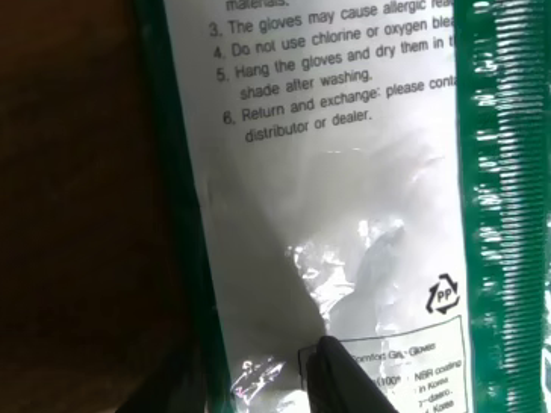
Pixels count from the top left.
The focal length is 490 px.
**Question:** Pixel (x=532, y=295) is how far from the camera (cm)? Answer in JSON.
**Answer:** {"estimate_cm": 11}

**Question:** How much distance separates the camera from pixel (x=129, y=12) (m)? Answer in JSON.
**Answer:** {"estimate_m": 0.08}

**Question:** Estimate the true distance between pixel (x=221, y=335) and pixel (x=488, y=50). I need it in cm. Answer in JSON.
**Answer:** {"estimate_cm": 7}

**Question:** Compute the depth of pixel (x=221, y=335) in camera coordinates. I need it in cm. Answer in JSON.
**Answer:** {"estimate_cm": 9}

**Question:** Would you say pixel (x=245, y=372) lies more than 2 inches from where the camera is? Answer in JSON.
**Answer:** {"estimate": true}

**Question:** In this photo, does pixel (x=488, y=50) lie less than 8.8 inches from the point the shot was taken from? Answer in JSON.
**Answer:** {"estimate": true}

